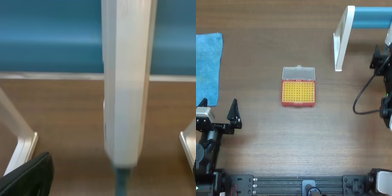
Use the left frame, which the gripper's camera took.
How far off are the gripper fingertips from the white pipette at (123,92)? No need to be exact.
The white pipette at (123,92) is 4 cm away.
